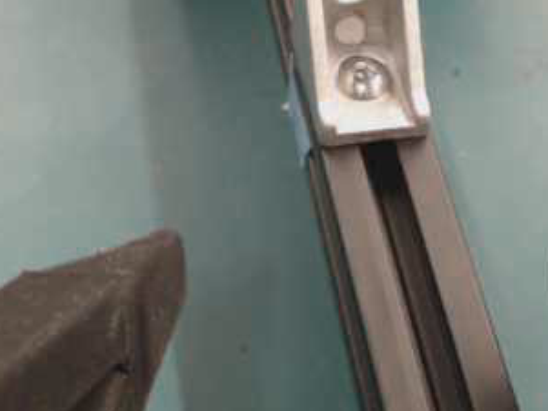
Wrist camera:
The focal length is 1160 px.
How far from the camera would you say the spot at (541, 55) is, in mm? Use a full sentence.
In camera coordinates, the spot at (541, 55) has a depth of 259 millimeters.
Order the spot at (374, 200) and the spot at (150, 146) by distance to the camera: which is closest? Use a full sentence.
From the camera's viewpoint, the closer of the spot at (374, 200) and the spot at (150, 146) is the spot at (374, 200).
Is distance camera to the spot at (235, 337) smaller than 150 millimeters? Answer yes or no.
no
Is it the case that the spot at (426, 400) is closer to the camera than the spot at (46, 308)? Answer yes or no.
no
From the spot at (46, 308), how far is the spot at (426, 400), in mm? Use a full sentence.
The distance separating the spot at (46, 308) and the spot at (426, 400) is roughly 63 millimeters.
depth of the spot at (337, 204)
Give it in mm. Use a full sentence.
Looking through the camera, the spot at (337, 204) is about 184 millimeters away.
